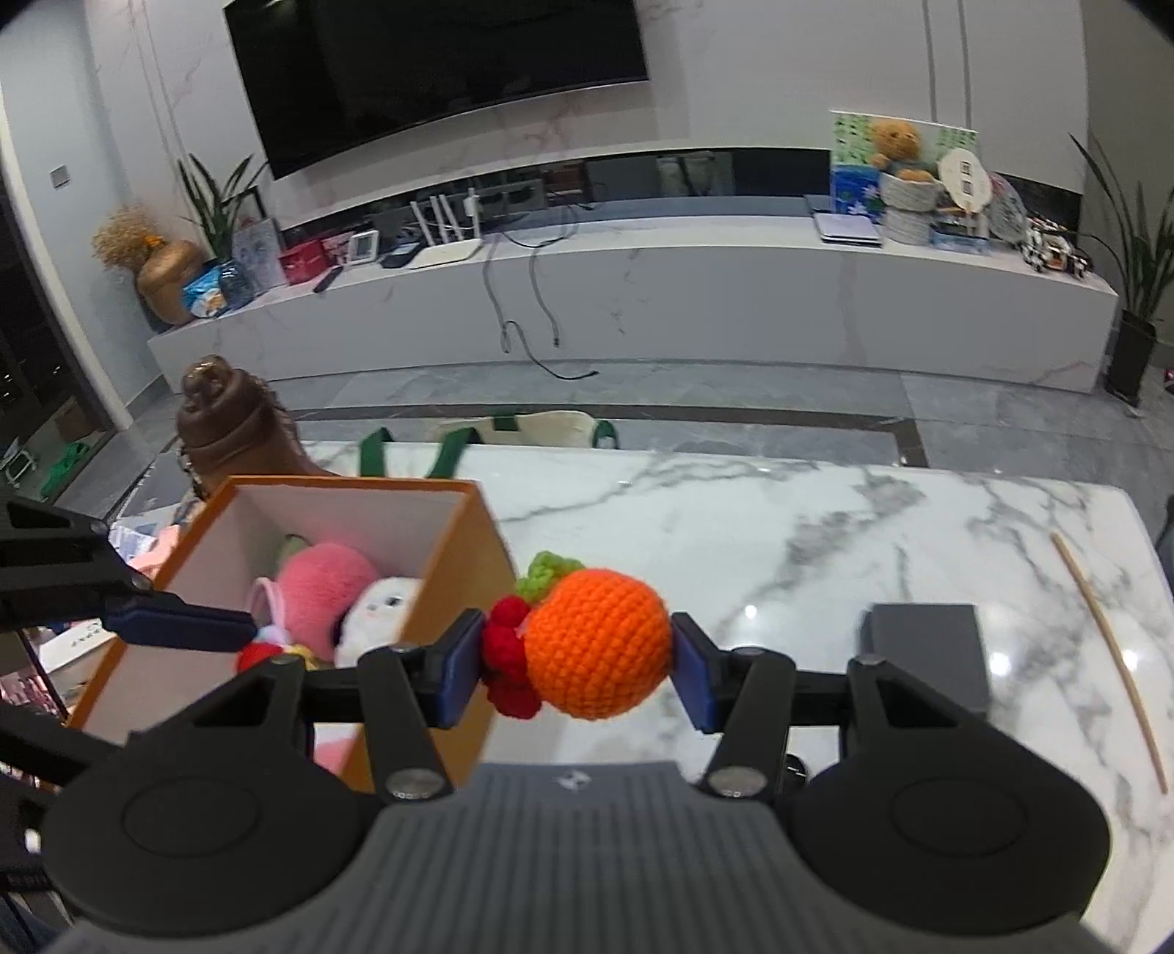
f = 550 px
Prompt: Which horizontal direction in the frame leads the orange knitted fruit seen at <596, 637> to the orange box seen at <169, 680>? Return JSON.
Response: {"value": "left"}

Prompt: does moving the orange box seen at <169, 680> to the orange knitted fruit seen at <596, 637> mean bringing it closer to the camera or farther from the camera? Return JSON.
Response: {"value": "closer"}

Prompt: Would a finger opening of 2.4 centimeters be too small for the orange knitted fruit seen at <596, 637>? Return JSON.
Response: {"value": true}

